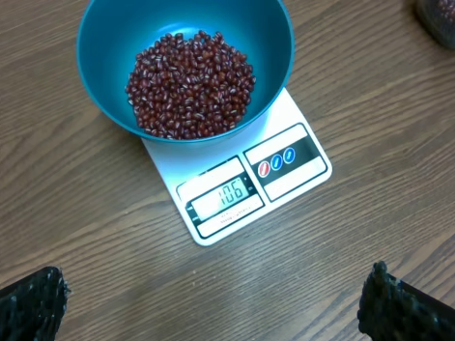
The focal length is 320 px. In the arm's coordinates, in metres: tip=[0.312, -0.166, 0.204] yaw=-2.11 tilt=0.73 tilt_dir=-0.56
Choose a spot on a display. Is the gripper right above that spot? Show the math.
Display: pixel (229, 193)
Where the gripper would land: (212, 270)
Gap right in the image ≈ 0.015 m
Gap up in the image ≈ 0.071 m
Image right, in the arm's axes = (cos(yaw), sin(yaw)) = (cos(-2.11), sin(-2.11)) = (-0.513, -0.858)
Image up, in the arm's axes = (-sin(yaw), cos(yaw)) = (0.858, -0.513)
Move = gap right × image right + gap up × image up = 0.015 × (-0.513, -0.858) + 0.071 × (0.858, -0.513) = (0.053, -0.049) m
Target = tip + move = (0.312, -0.166) + (0.053, -0.049) = (0.365, -0.215) m
Length of the move = √(0.053² + (-0.049)²) = 0.072 m
Lined up (within 0.02 m)? 0.072 ≥ 0.02, so no
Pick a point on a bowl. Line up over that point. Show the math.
Bowl: pixel (124, 25)
Where the gripper would land: (212, 270)
Gap right in the image ≈ -0.083 m
Gap up in the image ≈ 0.213 m
Image right, in the arm's axes = (cos(yaw), sin(yaw)) = (cos(-2.11), sin(-2.11)) = (-0.513, -0.858)
Image up, in the arm's axes = (-sin(yaw), cos(yaw)) = (0.858, -0.513)
Move = gap right × image right + gap up × image up = -0.083 × (-0.513, -0.858) + 0.213 × (0.858, -0.513) = (0.225, -0.038) m
Target = tip + move = (0.312, -0.166) + (0.225, -0.038) = (0.537, -0.204) m
Length of the move = √(0.225² + (-0.038)²) = 0.228 m
Lined up to begin with (within 0.02 m)? 0.228 ≥ 0.02, so no
